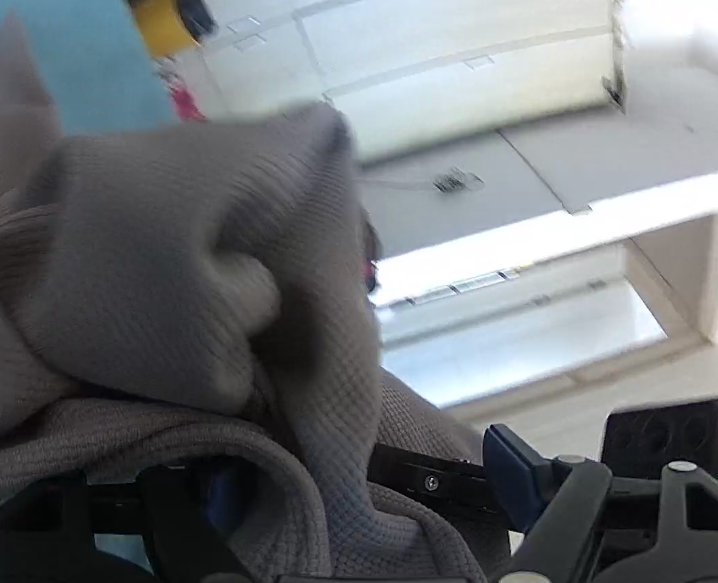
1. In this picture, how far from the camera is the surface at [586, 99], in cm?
184.8 cm
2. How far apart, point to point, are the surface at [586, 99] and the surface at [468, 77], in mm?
535 mm
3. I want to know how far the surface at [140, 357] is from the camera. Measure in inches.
4.1 in
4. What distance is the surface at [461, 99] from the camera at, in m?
1.820 m
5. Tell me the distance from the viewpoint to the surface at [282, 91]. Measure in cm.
170.8 cm
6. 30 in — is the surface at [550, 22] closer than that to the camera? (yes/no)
no
